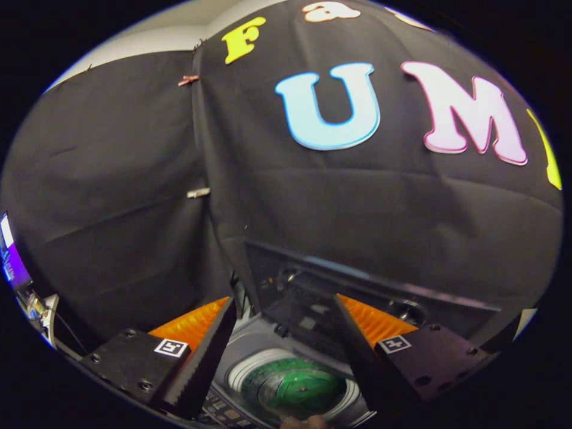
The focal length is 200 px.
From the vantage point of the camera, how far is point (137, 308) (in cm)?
70.0

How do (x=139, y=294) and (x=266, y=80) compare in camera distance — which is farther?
(x=139, y=294)

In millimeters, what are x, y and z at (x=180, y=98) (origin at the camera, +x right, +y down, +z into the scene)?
(-573, -740, 766)

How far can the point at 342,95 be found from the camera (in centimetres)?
44.3

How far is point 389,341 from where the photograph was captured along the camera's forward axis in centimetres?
6.5

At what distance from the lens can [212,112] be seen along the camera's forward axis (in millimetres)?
769

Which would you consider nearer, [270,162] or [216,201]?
[270,162]

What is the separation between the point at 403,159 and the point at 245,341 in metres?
0.61

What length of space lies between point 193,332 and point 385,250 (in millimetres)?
569

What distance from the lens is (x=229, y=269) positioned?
105.7 cm

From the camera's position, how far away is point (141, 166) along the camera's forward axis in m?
0.69

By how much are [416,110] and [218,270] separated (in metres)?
1.20

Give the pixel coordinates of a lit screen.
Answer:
(11, 257)

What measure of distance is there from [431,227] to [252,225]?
0.69 m

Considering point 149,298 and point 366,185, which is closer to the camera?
point 366,185

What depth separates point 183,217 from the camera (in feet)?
2.87

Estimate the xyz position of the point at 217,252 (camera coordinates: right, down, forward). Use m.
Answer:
(-0.377, 0.241, 1.013)

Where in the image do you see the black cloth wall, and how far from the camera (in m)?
[134,196], 0.681 m

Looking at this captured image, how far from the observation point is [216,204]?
0.92 m
